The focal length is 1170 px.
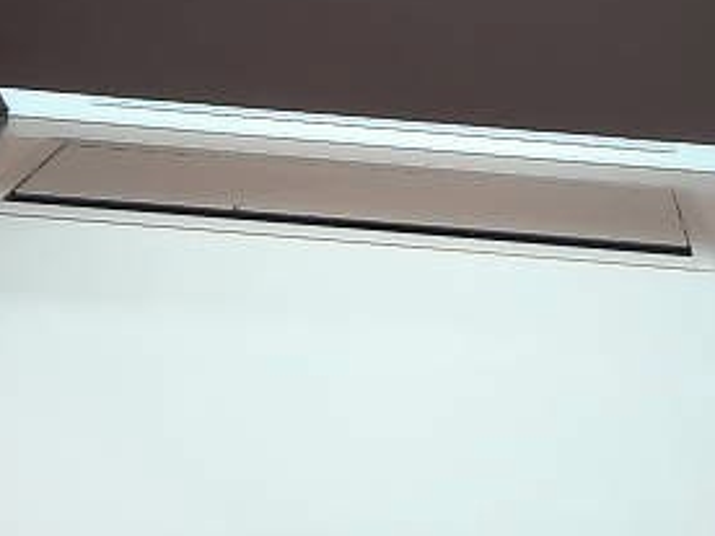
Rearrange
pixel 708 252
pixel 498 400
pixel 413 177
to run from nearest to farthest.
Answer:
pixel 498 400 < pixel 708 252 < pixel 413 177

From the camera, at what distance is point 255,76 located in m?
0.738

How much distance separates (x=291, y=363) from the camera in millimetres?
506

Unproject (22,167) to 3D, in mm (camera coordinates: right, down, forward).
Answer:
(-190, -59, 699)

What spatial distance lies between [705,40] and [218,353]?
1.200ft

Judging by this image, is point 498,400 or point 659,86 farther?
point 659,86

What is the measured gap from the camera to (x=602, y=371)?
1.657ft

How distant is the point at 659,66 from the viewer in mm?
702

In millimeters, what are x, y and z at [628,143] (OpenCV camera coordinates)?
(176, -80, 749)

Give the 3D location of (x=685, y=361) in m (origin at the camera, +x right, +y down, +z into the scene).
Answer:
(0.145, 0.042, 0.516)

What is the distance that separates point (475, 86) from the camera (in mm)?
724

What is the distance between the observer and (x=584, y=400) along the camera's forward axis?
1.592 feet

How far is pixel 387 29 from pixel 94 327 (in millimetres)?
282

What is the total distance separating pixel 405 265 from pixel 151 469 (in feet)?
0.651

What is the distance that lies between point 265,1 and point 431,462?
1.208 feet

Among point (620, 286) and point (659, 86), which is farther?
point (659, 86)

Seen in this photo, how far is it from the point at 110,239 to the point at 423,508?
0.263 meters

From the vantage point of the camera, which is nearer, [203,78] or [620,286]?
[620,286]

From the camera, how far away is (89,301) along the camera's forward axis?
0.552 metres

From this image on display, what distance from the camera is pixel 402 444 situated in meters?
0.454

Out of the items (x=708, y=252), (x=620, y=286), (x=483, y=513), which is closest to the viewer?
(x=483, y=513)

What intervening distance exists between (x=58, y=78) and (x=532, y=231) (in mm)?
321

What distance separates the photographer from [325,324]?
1.764 ft
